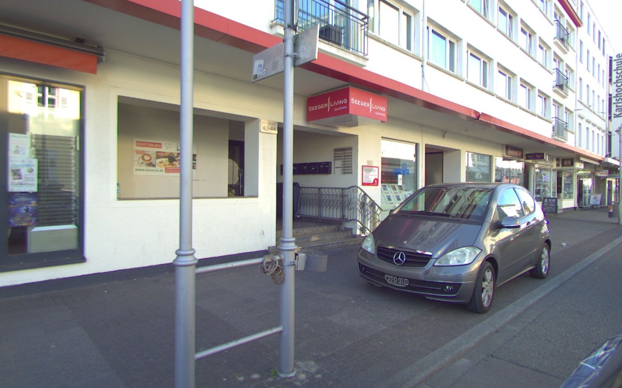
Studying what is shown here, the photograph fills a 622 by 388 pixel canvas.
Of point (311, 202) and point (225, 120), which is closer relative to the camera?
point (225, 120)

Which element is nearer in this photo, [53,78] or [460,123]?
[53,78]

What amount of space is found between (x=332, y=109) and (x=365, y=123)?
2318 millimetres

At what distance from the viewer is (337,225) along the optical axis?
30.3 feet

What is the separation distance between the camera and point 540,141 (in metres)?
15.7

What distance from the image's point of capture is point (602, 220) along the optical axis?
16.7 m

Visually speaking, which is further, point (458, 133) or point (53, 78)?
point (458, 133)

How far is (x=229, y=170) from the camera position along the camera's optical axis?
29.0 ft

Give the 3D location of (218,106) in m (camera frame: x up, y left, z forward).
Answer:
(1.50, 1.65, 6.31)

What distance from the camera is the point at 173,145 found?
781 centimetres

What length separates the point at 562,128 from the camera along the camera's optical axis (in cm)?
2339

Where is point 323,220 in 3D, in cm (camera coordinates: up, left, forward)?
(-67, -33, 960)

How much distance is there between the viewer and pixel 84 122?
4.96 m

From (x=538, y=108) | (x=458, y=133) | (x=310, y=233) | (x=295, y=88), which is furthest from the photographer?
(x=538, y=108)

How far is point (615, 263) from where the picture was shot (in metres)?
7.38

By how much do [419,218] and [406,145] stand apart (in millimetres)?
6932

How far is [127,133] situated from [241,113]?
2.48 m

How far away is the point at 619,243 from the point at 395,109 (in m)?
7.21

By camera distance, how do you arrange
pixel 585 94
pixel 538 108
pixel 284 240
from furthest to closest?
pixel 585 94
pixel 538 108
pixel 284 240

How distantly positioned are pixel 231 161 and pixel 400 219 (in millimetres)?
5062

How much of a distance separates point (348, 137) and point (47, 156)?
254 inches

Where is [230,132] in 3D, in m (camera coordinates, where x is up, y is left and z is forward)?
(1.77, 2.41, 10.56)

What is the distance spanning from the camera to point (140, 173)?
289 inches
